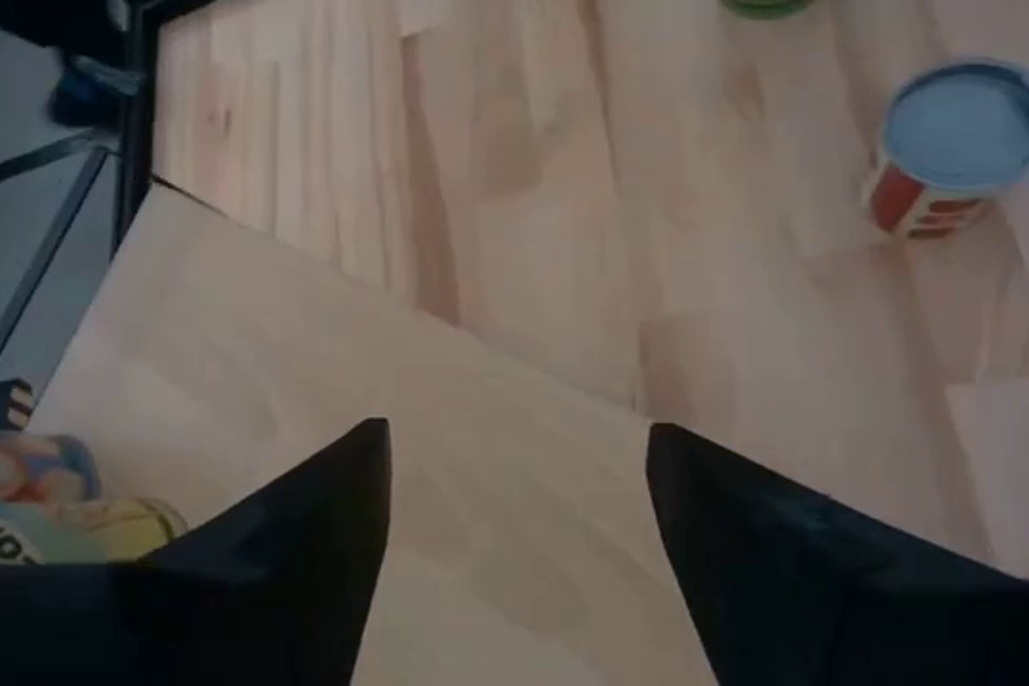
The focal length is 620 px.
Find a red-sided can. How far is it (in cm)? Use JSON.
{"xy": [949, 141], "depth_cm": 27.8}
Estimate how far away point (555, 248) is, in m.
0.386
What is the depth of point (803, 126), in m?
0.350
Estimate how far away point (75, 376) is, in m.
0.299
